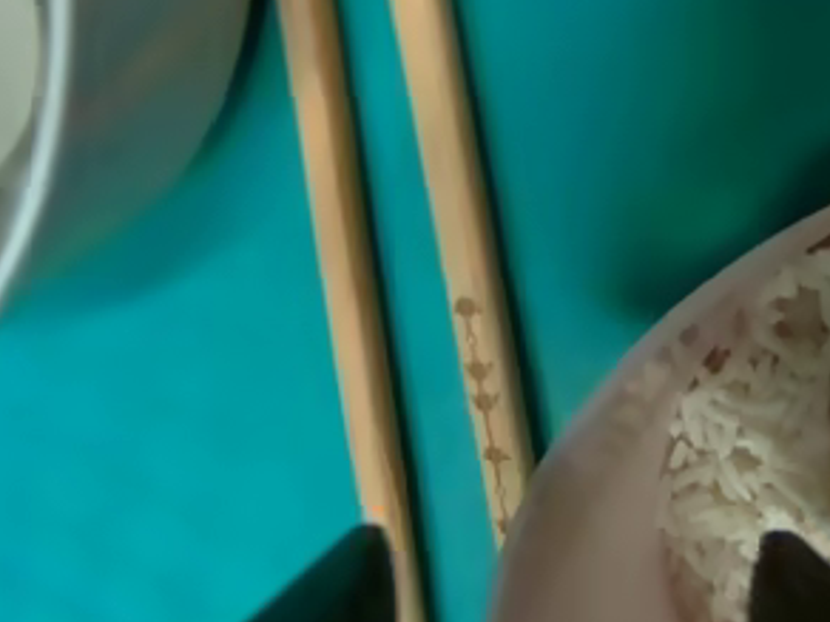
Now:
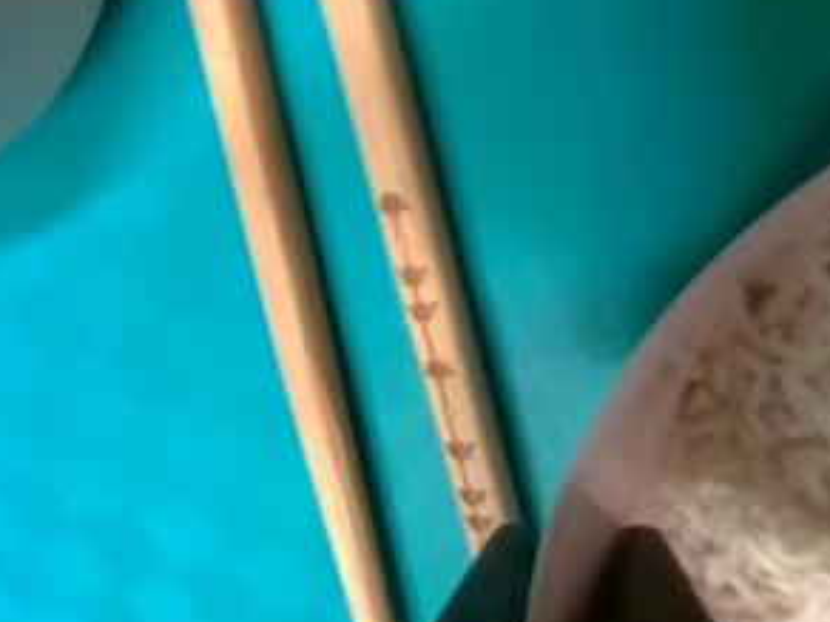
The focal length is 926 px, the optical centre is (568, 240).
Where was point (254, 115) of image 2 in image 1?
[346, 207]
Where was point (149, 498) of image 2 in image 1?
[218, 536]
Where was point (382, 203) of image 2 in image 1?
[454, 290]
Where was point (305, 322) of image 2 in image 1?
[377, 389]
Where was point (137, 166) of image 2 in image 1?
[235, 241]
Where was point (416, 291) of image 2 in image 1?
[479, 368]
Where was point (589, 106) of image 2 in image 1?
[641, 217]
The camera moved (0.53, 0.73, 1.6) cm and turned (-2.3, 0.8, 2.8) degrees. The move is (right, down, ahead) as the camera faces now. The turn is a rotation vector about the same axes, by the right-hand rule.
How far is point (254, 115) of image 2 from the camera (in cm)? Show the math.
Match in image 1: (346, 207)
Lens distortion: small
Corrected for the turn = (346, 207) rotated by (2.3, -0.8, -2.8) degrees = (330, 181)
Shift in x = 330 - 254 = 76 px
Pixels from centre = 330 - 568 = -238 px
Depth = (focal length · move right - pixels from centre · move ahead) / shift = (926 · 0.53 - (-238) · 1.6) / 76 = (490.78 - (-380.8)) / 76 = 871.58 / 76 = 11.5 cm
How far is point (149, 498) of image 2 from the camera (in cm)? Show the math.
Match in image 1: (218, 536)
Lens distortion: small
Corrected for the turn = (218, 536) rotated by (2.3, -0.8, -2.8) degrees = (221, 514)
Shift in x = 221 - 149 = 72 px
Pixels from centre = 221 - 568 = -347 px
Depth = (focal length · move right - pixels from centre · move ahead) / shift = (926 · 0.53 - (-347) · 1.6) / 72 = (490.78 - (-555.2)) / 72 = 1045.98 / 72 = 14.5 cm
